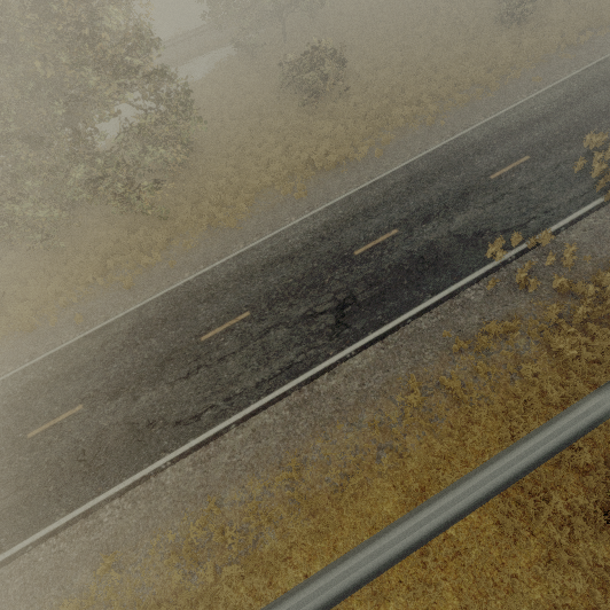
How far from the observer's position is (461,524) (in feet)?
35.0

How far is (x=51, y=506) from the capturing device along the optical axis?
12389 mm

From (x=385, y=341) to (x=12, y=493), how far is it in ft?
46.8

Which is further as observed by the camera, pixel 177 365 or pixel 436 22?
pixel 436 22

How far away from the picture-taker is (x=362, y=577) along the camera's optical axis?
1.00 metres

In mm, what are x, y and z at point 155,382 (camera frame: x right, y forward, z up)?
(-5841, 14185, -2960)

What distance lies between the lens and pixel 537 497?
10.3 m

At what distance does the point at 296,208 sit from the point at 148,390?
1099 centimetres

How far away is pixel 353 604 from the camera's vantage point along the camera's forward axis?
10.1 m

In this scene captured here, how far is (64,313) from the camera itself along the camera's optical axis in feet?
57.4

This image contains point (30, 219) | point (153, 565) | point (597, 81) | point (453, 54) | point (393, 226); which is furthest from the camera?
point (453, 54)

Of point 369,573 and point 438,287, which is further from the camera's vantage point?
point 438,287

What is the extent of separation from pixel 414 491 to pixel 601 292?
9.55 m

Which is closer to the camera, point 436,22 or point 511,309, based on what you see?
point 511,309

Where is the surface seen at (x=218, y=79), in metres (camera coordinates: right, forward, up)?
(-7.14, 28.68, 18.53)

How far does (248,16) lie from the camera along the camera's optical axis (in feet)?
92.7

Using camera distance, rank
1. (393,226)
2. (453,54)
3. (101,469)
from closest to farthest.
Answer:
(101,469)
(393,226)
(453,54)

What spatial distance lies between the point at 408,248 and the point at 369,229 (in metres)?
2.00

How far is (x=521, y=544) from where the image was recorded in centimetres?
1016

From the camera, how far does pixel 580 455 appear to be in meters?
10.8

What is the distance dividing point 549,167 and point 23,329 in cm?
2538
